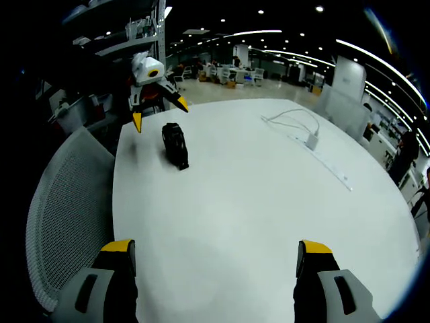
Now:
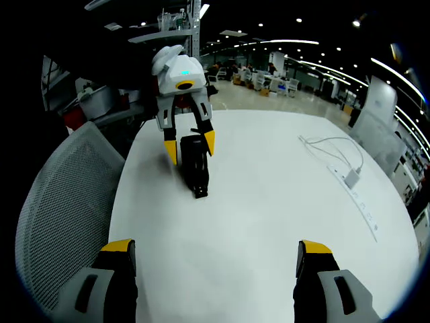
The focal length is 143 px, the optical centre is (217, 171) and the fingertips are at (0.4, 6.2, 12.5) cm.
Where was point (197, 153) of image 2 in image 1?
[177, 134]
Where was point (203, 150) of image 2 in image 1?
[181, 133]
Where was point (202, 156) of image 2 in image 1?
[180, 136]
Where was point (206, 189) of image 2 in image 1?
[187, 161]
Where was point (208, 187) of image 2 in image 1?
[188, 160]
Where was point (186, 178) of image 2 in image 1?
[170, 158]
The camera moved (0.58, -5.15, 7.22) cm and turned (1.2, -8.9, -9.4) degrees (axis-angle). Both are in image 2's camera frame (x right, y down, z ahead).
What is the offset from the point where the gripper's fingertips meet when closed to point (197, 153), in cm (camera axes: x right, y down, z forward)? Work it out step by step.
Same point in image 1: (177, 134)
Lens distortion: too large to triangulate
Estimated depth ≈ 24.1 cm
Right of the camera = (x - centre x) * depth / focal length = (197 - 217) * 24.1 / 143 = -3.4 cm
Down from the camera = (y - centre y) * depth / focal length = (153 - 171) * 24.1 / 143 = -3.0 cm
Offset = (right, down, depth) - fingertips = (-3.4, -3.0, 24.1) - (0.4, 6.2, 12.5) = (-3.8, -9.2, 11.6) cm
Between the fingers? no
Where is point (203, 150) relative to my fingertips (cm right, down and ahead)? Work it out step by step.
Same point in image 1: (181, 133)
Lens distortion: too large to triangulate
Estimated depth ≈ 24.5 cm
Right of the camera = (x - centre x) * depth / focal length = (203 - 217) * 24.5 / 143 = -2.4 cm
Down from the camera = (y - centre y) * depth / focal length = (150 - 171) * 24.5 / 143 = -3.6 cm
Offset = (right, down, depth) - fingertips = (-2.4, -3.6, 24.5) - (0.4, 6.2, 12.5) = (-2.8, -9.8, 12.0) cm
Between the fingers? no
